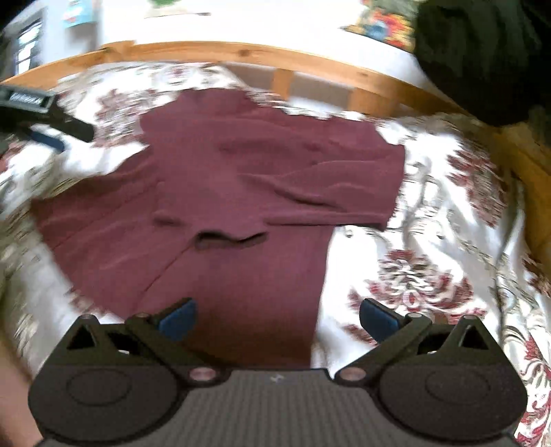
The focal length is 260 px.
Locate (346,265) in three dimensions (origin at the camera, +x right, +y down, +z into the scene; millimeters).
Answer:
(74, 28, 271)

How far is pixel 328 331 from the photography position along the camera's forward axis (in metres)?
0.209

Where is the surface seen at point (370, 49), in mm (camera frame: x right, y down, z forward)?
(232, -479, 481)

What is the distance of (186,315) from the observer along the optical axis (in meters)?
0.110

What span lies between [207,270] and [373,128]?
0.394m

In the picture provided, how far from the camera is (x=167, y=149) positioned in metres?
0.369

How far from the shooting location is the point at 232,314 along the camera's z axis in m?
0.198

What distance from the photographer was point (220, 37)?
0.519 m

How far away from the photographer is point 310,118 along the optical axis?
49.4 cm

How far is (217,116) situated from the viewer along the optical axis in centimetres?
46.2

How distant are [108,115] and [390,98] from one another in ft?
1.995

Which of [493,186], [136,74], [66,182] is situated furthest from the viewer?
[136,74]

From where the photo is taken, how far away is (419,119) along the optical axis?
448mm

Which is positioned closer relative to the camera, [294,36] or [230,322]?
[230,322]

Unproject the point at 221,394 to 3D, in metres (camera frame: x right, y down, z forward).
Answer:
(-0.013, 0.034, 0.048)

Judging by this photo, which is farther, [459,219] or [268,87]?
[268,87]

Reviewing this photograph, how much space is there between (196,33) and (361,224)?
26.58 inches

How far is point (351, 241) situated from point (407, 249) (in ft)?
0.263

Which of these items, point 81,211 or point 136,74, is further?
point 136,74

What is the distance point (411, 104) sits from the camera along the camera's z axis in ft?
1.610

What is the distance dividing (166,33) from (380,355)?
855mm

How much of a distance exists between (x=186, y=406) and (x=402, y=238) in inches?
13.18

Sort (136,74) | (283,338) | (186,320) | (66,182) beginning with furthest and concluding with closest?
(136,74)
(66,182)
(283,338)
(186,320)
